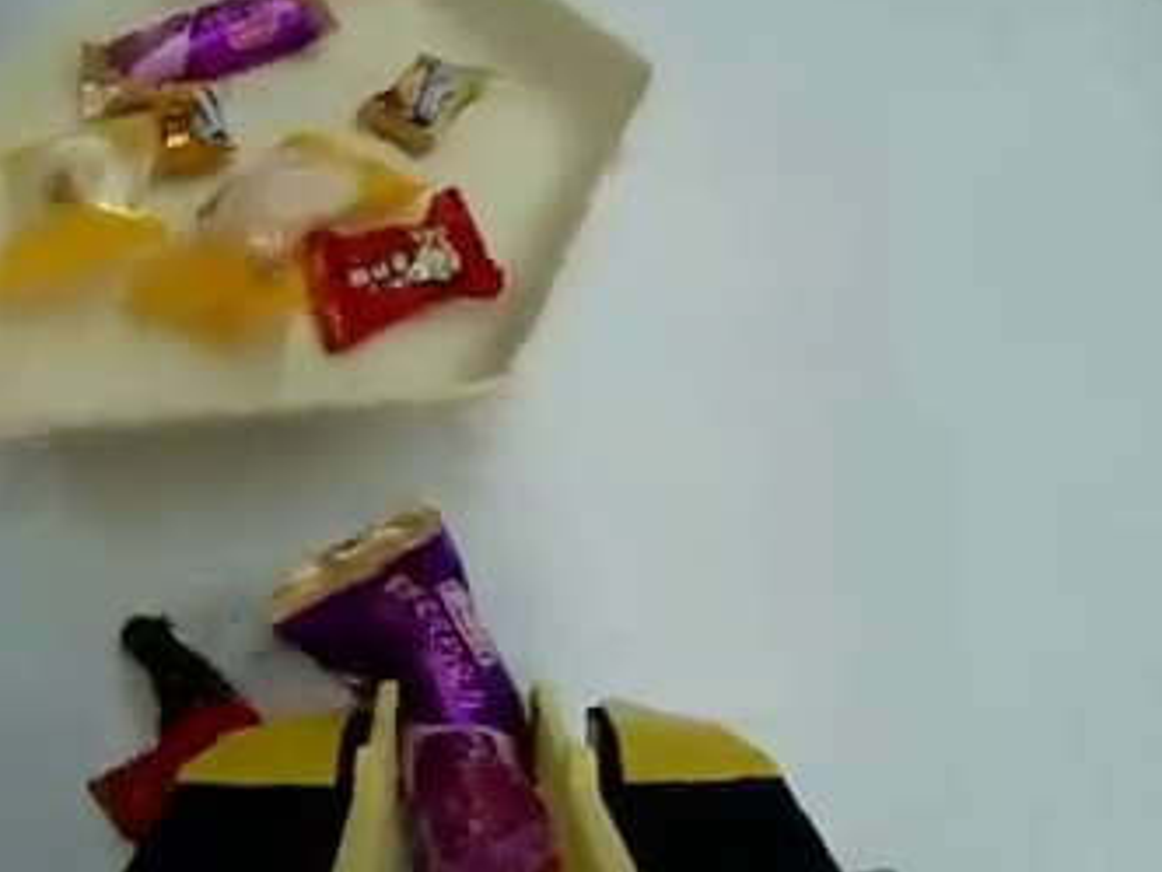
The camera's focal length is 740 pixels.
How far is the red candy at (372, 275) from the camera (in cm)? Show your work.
True size ≈ 4.3 cm
Edge pixels: (313, 297), (480, 236)
Apparent size = sqrt((480 - 313)^2 + (297 - 236)^2) = 178 px
Distance from the camera = focal length * true size / apparent size = 740 * 4.3 / 178 = 17.9 cm
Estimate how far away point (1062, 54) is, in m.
0.318
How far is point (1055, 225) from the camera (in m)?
0.233
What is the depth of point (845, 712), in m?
0.144
